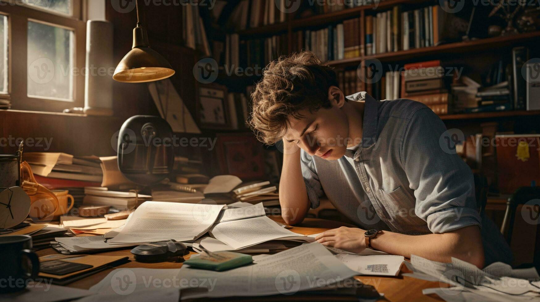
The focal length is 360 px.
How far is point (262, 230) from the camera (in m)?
1.02
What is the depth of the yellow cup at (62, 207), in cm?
133.0
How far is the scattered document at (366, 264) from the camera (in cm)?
77.2
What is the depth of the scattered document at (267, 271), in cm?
64.6
